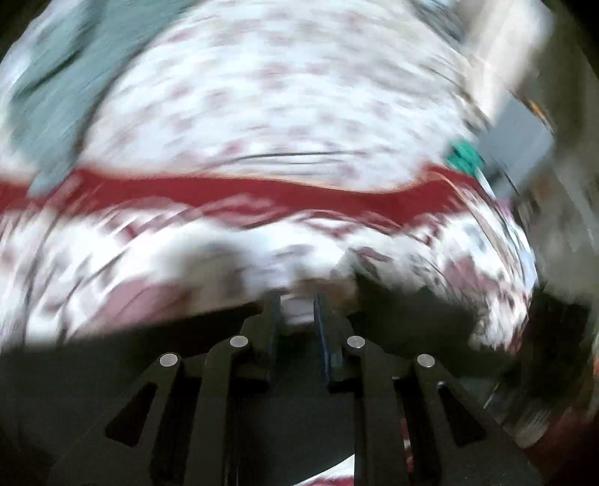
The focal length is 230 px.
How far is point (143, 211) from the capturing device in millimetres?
238

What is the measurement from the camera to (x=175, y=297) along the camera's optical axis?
0.18m

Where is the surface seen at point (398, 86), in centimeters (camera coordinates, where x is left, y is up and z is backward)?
(-24.8, 38.6, -42.6)

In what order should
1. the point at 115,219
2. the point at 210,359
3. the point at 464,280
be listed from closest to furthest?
the point at 210,359, the point at 115,219, the point at 464,280

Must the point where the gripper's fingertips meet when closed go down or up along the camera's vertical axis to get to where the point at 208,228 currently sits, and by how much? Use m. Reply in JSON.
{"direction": "up", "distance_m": 0.053}

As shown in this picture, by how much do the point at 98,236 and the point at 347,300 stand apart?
0.30 m

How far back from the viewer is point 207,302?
0.20 metres

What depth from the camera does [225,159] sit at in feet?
1.12

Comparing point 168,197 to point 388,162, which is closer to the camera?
point 168,197

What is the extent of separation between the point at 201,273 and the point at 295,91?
0.34m

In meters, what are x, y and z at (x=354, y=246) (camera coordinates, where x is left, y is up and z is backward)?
(-0.086, -0.002, -0.333)

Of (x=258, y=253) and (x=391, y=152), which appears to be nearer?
(x=258, y=253)

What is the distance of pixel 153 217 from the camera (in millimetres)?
237

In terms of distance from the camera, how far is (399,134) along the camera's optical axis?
0.46m

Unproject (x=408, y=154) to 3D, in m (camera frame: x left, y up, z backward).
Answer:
(-0.273, 0.222, -0.486)

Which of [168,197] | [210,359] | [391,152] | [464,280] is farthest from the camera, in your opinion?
[391,152]

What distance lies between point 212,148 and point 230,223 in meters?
0.14

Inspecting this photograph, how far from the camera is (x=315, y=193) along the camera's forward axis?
414 mm

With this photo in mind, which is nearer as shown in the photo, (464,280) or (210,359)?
(210,359)

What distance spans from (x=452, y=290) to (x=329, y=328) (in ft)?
1.43

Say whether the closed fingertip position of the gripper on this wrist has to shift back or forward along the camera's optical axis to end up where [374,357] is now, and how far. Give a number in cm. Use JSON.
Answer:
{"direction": "back", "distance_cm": 6.4}

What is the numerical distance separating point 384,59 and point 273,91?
0.28m

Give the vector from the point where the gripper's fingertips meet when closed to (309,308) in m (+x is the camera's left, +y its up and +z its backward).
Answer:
(-0.013, -0.030, -0.097)

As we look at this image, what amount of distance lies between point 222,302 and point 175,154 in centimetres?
25.2

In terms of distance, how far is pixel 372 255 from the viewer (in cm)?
33.3

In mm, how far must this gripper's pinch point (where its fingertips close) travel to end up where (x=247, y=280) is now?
109

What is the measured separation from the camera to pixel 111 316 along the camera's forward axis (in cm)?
14.4
